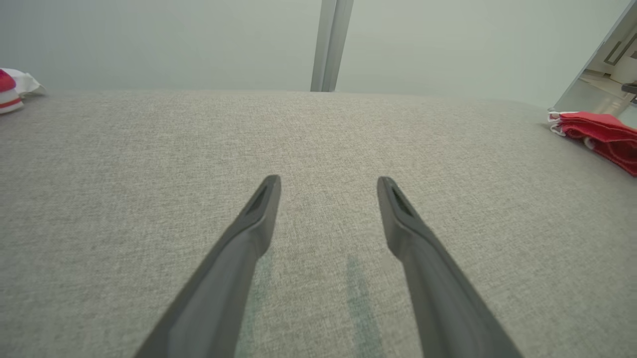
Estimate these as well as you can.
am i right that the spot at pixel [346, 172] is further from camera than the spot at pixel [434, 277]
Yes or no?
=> yes
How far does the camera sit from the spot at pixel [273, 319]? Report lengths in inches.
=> The image puts the spot at pixel [273, 319] at a depth of 4.2 inches.
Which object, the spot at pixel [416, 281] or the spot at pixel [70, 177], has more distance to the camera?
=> Of the two, the spot at pixel [416, 281] and the spot at pixel [70, 177], the farther is the spot at pixel [70, 177].
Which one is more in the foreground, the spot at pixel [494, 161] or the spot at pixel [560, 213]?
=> When the spot at pixel [494, 161] and the spot at pixel [560, 213] are compared by distance to the camera, the closer is the spot at pixel [560, 213].
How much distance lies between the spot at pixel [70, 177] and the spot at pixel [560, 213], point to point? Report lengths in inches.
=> Straight-line distance, the spot at pixel [70, 177] to the spot at pixel [560, 213]: 14.3 inches.
